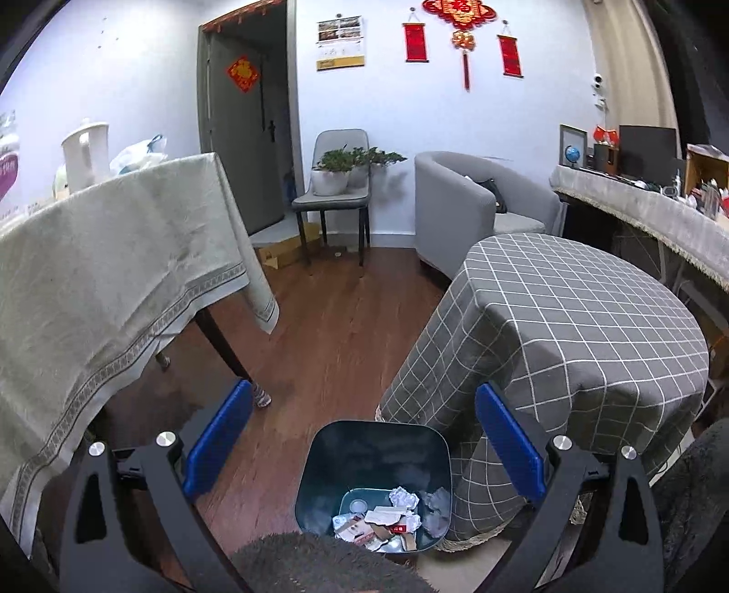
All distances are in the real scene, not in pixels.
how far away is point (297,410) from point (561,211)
1.796 meters

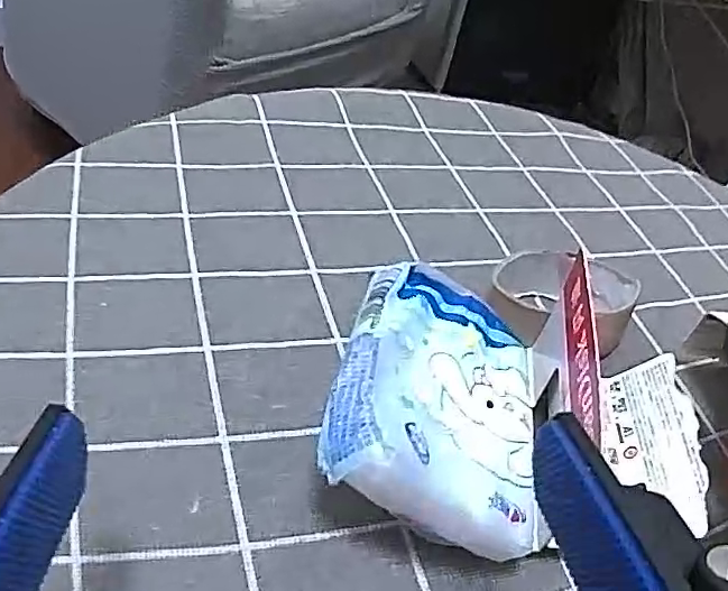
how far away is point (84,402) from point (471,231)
0.167 meters

